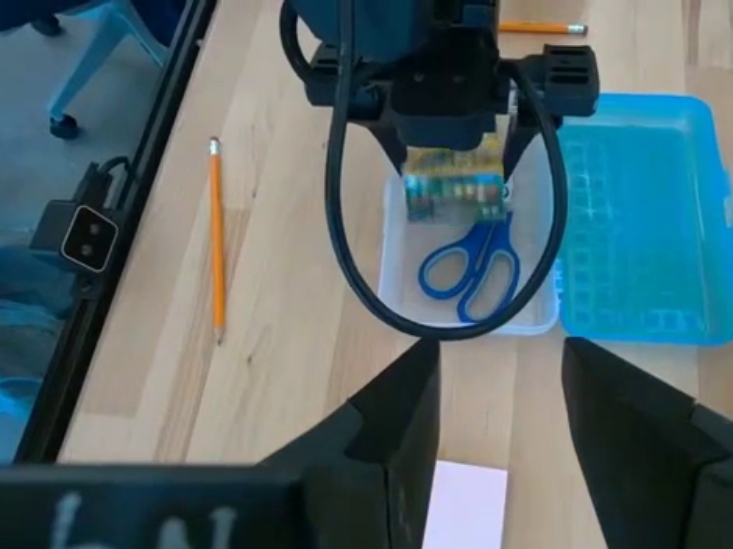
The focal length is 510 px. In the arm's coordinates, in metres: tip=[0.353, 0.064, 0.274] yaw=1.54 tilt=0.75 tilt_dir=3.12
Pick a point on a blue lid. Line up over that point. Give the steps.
Blue lid: pixel (644, 219)
Where the gripper would land: (461, 453)
Offset right in the image: about 0.154 m
Offset up in the image: about 0.187 m
Image right, in the arm's axes = (cos(yaw), sin(yaw)) = (cos(1.54), sin(1.54)) = (0.031, 1.000)
Image up, in the arm's axes = (-sin(yaw), cos(yaw)) = (-1.000, 0.031)
Move = offset right * image right + offset up * image up = 0.154 * (0.031, 1.000) + 0.187 * (-1.000, 0.031) = (-0.182, 0.160) m
Goal = tip + move = (0.353, 0.064) + (-0.182, 0.160) = (0.171, 0.224) m
Length of the move = sqrt((-0.182)^2 + 0.160^2) = 0.242 m
Lined up to begin with (within 0.02 m)? 0.242 >= 0.02, so no
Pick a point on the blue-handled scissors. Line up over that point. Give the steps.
Blue-handled scissors: pixel (473, 269)
Where the gripper would land: (461, 453)
Offset right in the image: about 0.010 m
Offset up in the image: about 0.139 m
Image right, in the arm's axes = (cos(yaw), sin(yaw)) = (cos(1.54), sin(1.54)) = (0.031, 1.000)
Image up, in the arm's axes = (-sin(yaw), cos(yaw)) = (-1.000, 0.031)
Move = offset right * image right + offset up * image up = 0.010 * (0.031, 1.000) + 0.139 * (-1.000, 0.031) = (-0.139, 0.014) m
Goal = tip + move = (0.353, 0.064) + (-0.139, 0.014) = (0.214, 0.078) m
Length of the move = sqrt((-0.139)^2 + 0.014^2) = 0.140 m
Lined up to begin with (within 0.02 m)? 0.140 >= 0.02, so no
